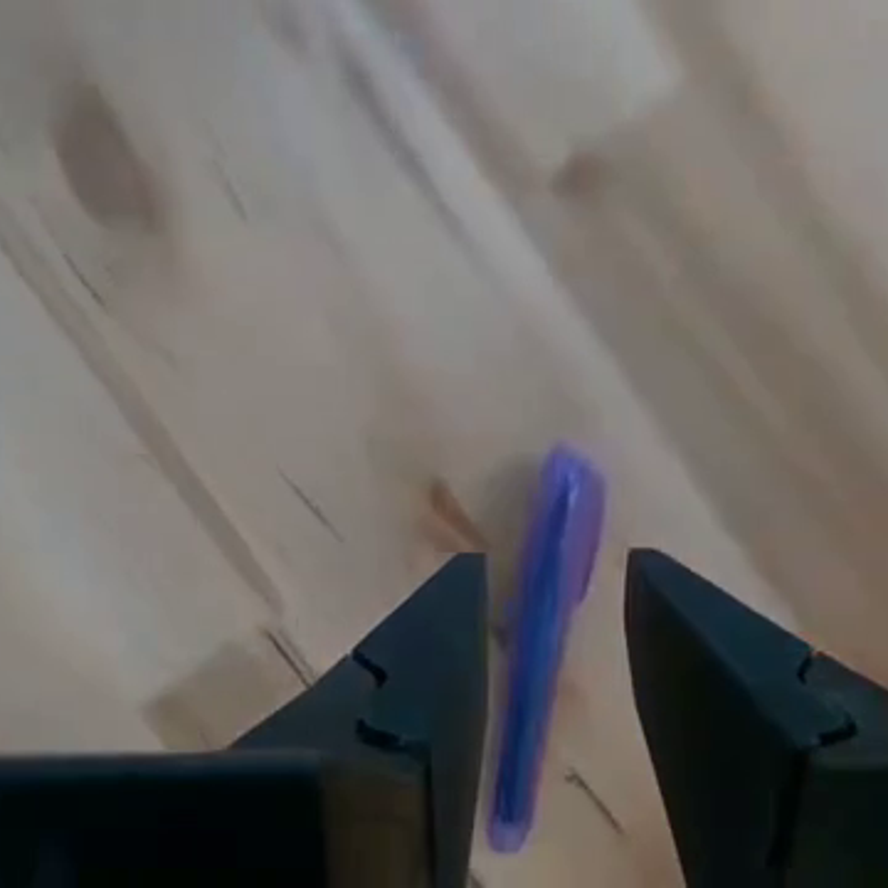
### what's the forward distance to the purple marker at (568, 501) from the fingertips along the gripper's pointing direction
6.0 centimetres forward.

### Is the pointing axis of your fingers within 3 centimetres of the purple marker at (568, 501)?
yep

